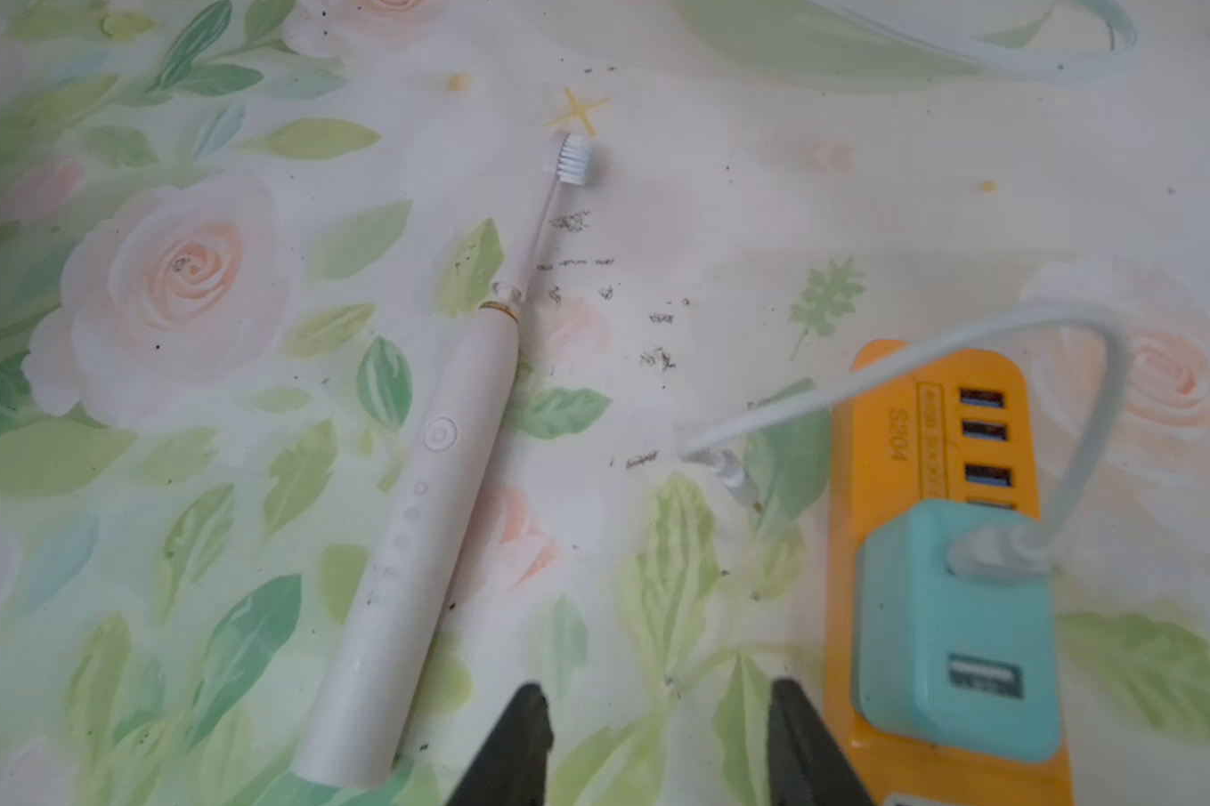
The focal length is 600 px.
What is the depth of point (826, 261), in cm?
23.0
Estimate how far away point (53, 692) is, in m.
0.182
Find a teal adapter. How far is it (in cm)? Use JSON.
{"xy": [952, 638], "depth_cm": 10.6}
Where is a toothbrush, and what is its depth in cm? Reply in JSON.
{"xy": [359, 715], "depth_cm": 15.9}
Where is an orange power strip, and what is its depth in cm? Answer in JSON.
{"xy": [905, 445], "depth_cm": 16.5}
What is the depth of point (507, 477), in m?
0.202
